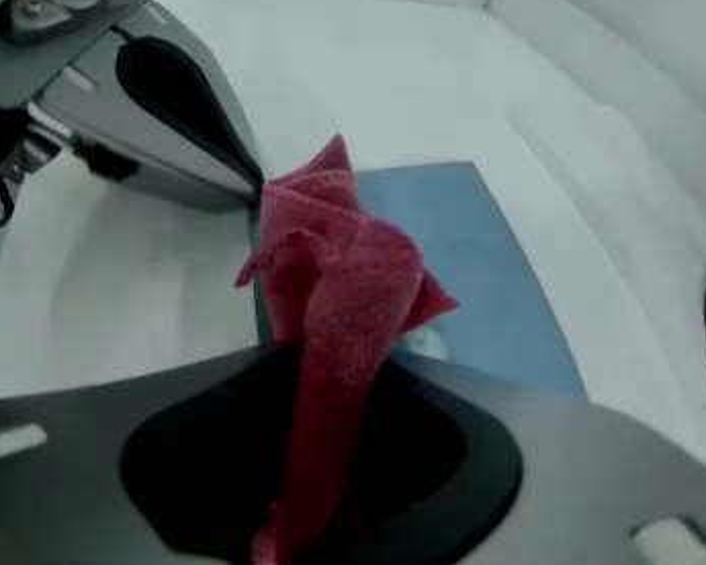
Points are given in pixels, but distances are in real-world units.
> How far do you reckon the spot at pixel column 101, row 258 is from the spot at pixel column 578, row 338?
10.4 inches
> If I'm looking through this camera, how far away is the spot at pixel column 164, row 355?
5.0 inches
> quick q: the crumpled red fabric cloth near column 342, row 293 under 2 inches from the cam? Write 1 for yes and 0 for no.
0
